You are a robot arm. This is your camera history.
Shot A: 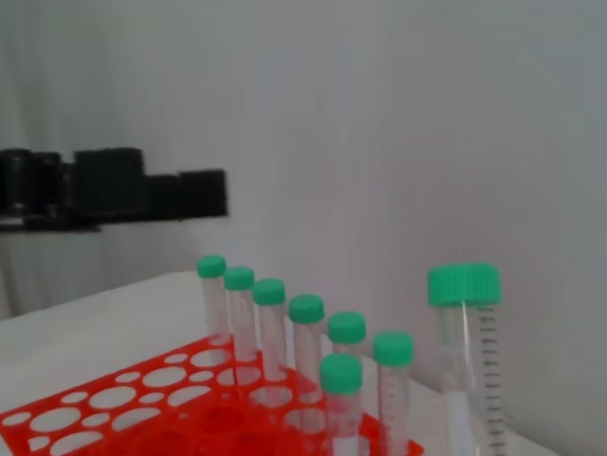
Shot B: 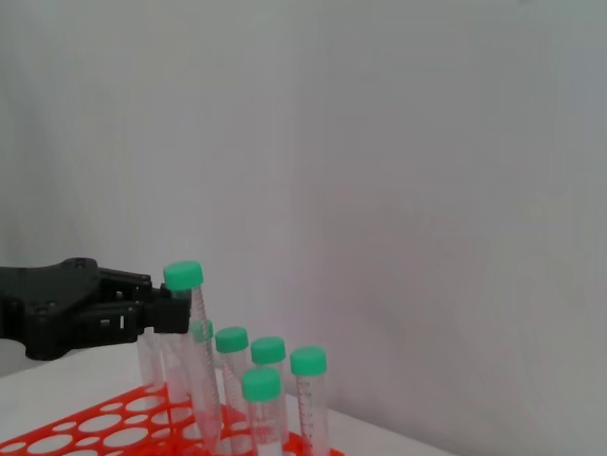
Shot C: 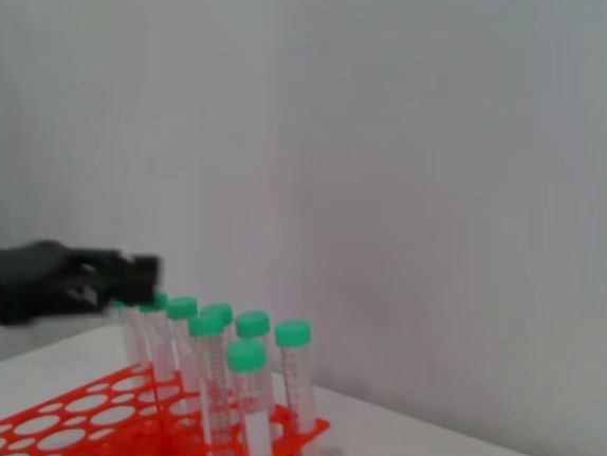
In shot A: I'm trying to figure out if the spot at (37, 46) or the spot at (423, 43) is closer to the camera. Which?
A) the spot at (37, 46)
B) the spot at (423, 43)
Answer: B)
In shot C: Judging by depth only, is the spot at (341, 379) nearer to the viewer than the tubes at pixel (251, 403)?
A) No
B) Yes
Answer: A)
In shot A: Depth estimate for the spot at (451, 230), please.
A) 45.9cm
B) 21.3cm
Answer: A)
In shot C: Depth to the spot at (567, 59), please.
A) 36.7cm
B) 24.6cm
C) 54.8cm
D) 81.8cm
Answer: A)
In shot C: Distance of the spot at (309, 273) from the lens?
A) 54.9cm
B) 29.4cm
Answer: A)
